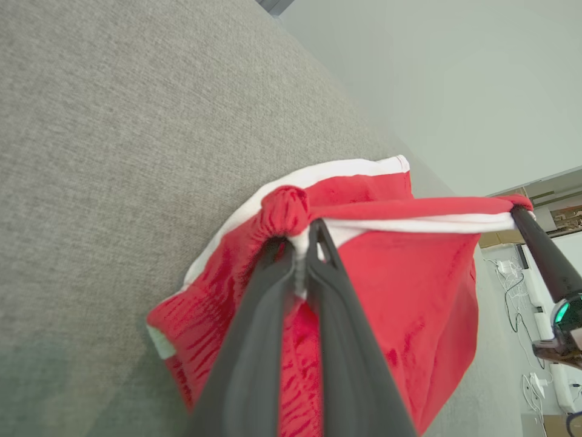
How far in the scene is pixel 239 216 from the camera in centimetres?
14.3

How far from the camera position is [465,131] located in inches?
30.74

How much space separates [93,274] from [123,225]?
0.020 metres

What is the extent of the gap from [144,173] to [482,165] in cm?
104.2

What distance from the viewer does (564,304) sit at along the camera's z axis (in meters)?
0.208

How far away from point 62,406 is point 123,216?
62 millimetres

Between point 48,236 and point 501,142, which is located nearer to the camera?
point 48,236

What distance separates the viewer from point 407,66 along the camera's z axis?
0.611 meters

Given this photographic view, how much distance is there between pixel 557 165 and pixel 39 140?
4.071ft

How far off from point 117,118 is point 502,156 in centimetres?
104.0

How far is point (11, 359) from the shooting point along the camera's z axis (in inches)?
3.12

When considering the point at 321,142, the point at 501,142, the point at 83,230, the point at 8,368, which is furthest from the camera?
the point at 501,142

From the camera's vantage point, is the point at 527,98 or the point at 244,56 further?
the point at 527,98

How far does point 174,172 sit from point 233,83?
7.8 cm

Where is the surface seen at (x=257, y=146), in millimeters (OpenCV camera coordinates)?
(-20, -42, 173)

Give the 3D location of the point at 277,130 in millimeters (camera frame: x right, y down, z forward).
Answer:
(-9, -58, 193)

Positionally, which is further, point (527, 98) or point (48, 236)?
point (527, 98)

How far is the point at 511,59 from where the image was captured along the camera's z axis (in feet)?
1.931

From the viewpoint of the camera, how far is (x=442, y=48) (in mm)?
571

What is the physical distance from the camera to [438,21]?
52.5cm

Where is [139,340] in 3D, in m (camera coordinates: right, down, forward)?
(-0.053, 0.043, 0.103)

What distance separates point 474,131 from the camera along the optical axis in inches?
30.73

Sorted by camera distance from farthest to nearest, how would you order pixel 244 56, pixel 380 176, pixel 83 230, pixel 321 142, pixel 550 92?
pixel 550 92 > pixel 380 176 > pixel 321 142 > pixel 244 56 > pixel 83 230
